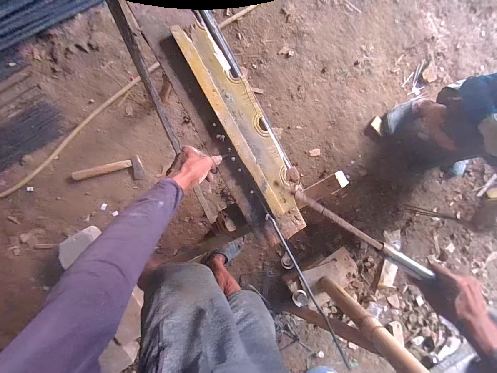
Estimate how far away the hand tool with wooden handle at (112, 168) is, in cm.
128.9
